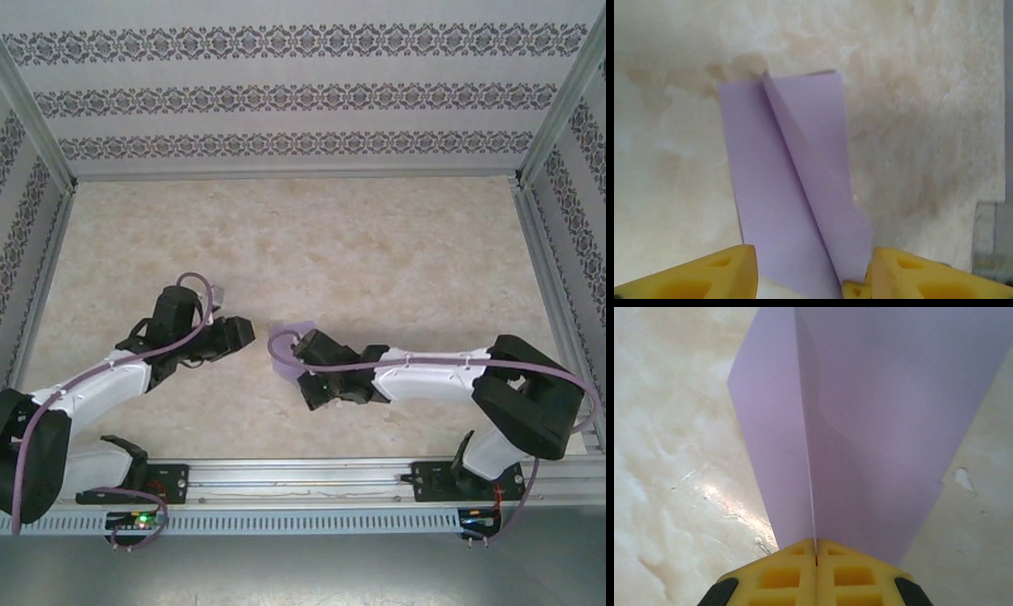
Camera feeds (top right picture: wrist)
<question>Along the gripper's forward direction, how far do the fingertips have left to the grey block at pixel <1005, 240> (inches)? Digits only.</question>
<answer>1.8</answer>
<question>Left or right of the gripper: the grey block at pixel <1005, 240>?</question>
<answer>right</answer>
